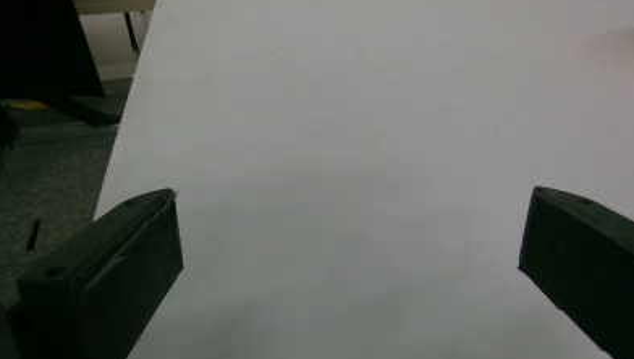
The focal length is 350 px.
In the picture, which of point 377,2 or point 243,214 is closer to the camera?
point 243,214

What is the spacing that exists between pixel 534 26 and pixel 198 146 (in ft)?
0.951

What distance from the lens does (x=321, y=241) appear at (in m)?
0.142

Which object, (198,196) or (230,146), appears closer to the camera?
(198,196)

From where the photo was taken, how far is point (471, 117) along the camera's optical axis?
20.3 centimetres

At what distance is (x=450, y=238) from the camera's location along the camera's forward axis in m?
0.146

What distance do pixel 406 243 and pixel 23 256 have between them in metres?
1.173

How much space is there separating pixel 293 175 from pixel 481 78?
0.500ft

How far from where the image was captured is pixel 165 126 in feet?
0.603

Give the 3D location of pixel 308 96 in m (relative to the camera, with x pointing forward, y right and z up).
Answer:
(0.209, -0.005, 0.050)

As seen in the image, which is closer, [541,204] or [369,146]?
[541,204]

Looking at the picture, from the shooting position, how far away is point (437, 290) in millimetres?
131

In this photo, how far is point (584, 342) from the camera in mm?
120

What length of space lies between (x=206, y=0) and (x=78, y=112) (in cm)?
115.8

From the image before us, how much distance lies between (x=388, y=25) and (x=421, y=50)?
0.043 metres

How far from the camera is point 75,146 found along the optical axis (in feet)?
4.014

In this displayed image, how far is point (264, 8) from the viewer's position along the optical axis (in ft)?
0.939

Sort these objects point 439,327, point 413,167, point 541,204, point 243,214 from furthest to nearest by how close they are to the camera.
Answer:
point 413,167, point 243,214, point 439,327, point 541,204

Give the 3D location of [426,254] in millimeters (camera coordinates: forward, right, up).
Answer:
(140, 44, -30)

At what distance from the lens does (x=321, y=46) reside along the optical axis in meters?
0.250

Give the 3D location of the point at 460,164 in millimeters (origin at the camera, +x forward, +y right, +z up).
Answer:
(176, 72, 8)

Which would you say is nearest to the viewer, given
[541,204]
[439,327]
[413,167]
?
[541,204]

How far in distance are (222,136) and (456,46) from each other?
0.622 ft
